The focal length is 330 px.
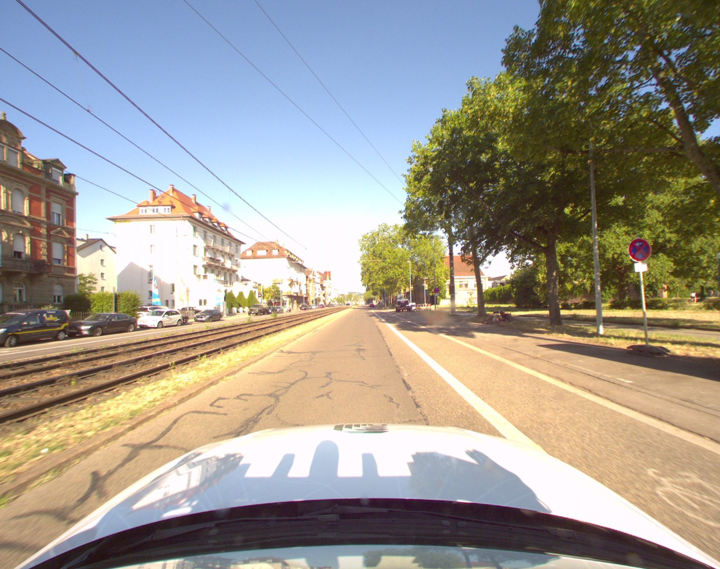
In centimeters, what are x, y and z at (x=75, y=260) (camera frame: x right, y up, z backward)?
(-2806, 226, -3197)

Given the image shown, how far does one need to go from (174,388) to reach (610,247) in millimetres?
28898

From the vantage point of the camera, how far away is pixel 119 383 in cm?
631

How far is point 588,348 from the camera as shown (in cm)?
948

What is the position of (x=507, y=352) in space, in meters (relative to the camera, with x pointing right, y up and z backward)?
(4.47, -2.05, -9.94)

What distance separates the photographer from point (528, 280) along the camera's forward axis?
40.9 meters

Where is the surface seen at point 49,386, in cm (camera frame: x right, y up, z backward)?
(-614, -200, -630)

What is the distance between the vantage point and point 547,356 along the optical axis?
877cm

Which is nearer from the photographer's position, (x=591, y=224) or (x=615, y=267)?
(x=591, y=224)

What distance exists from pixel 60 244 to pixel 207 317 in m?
14.5

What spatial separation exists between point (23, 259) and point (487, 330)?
3631cm

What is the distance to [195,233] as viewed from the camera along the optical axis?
55.7 metres

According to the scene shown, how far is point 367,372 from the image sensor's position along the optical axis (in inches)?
278

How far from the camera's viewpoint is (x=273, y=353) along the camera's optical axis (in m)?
9.93

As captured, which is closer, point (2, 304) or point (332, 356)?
point (332, 356)

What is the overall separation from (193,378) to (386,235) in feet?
208

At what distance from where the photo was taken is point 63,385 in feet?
21.4

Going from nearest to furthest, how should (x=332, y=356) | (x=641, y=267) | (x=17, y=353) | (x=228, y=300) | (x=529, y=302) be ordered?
(x=332, y=356)
(x=17, y=353)
(x=641, y=267)
(x=529, y=302)
(x=228, y=300)

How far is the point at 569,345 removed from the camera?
10219 mm

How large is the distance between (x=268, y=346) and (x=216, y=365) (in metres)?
3.10

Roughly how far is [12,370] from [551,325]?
19.3 meters

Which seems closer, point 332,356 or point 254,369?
point 254,369

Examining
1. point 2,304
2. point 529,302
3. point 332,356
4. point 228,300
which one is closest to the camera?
point 332,356
